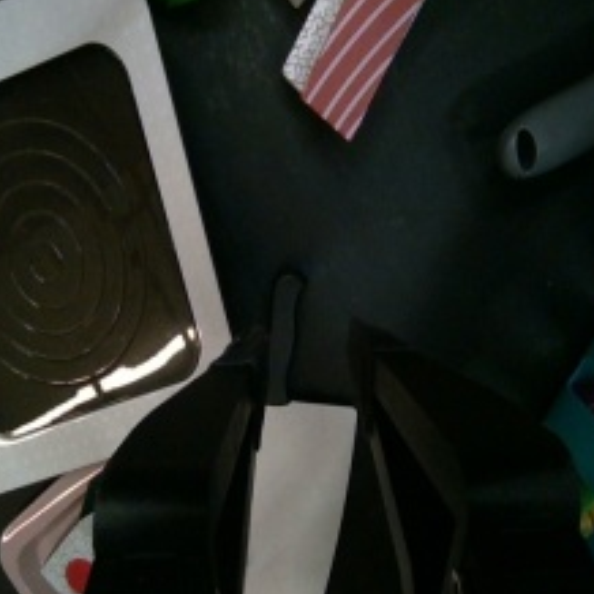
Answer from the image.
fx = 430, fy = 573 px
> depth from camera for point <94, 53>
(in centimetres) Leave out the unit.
17.9
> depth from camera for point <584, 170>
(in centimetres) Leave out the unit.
22.2
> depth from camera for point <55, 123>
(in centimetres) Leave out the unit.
18.4
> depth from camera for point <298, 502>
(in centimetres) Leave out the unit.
25.0
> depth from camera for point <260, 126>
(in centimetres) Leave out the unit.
21.5
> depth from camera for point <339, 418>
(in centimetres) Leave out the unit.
24.1
